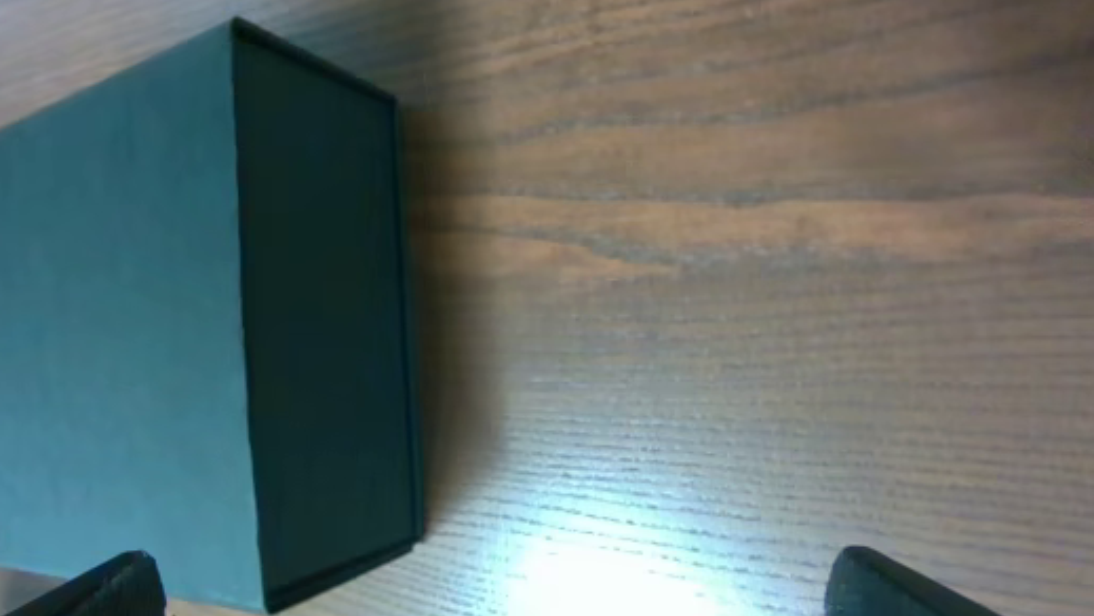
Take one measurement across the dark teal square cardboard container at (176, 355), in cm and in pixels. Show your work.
Actual size ≈ 17.7 cm
Opposite edges: (165, 53), (182, 597)
Size in pixels = √((182 - 165)² + (597 - 53)²) = 544 px
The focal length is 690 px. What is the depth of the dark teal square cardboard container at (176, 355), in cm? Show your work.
Distance from the camera = focal length × actual size / size in pixels = 690 × 17.7 / 544 = 22.5 cm
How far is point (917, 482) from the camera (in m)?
0.188
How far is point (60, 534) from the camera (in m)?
0.251
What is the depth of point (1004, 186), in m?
0.176
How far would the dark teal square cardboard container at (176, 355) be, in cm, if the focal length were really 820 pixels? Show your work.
Distance from the camera = focal length × actual size / size in pixels = 820 × 17.7 / 544 = 26.7 cm
